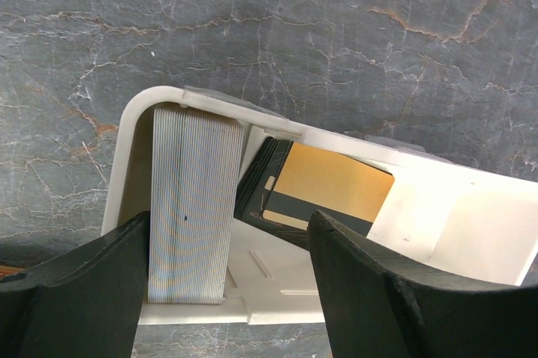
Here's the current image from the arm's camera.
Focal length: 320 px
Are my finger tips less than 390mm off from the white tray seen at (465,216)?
Yes.
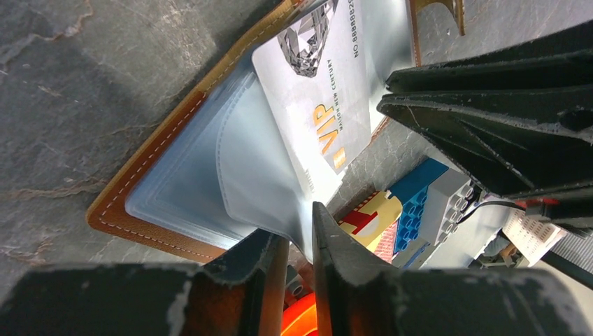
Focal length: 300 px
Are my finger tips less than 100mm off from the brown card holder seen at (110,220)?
Yes.
